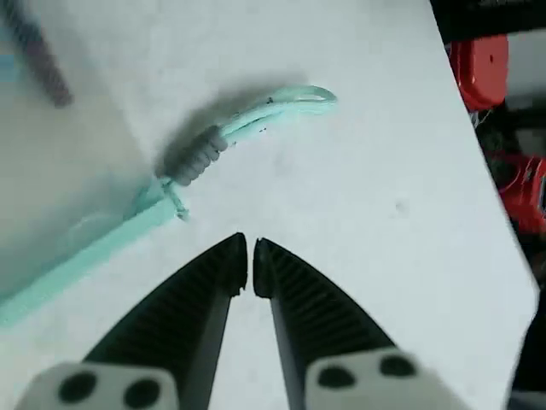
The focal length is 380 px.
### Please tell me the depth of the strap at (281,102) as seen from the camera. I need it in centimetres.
25.7

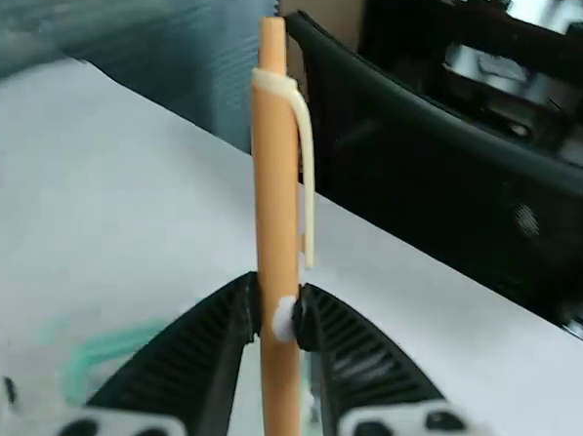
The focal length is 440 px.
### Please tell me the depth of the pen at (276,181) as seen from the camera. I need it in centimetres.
12.1

